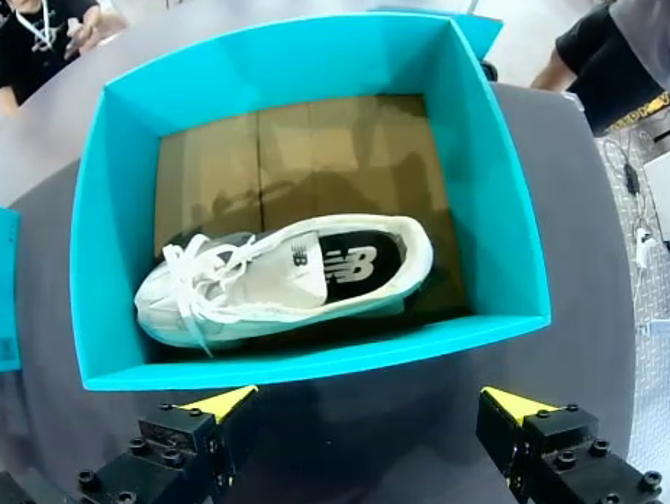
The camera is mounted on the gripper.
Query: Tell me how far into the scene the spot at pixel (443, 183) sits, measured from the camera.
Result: Approximately 33.2 centimeters.
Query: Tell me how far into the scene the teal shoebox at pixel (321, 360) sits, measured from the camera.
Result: Approximately 18.6 centimeters.
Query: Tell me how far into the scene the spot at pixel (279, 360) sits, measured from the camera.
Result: Approximately 20.7 centimeters.
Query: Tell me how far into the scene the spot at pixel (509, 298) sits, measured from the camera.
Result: Approximately 22.0 centimeters.
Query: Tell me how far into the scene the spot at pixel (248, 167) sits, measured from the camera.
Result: Approximately 34.0 centimeters.
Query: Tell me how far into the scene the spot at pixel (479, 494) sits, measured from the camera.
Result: Approximately 26.5 centimeters.
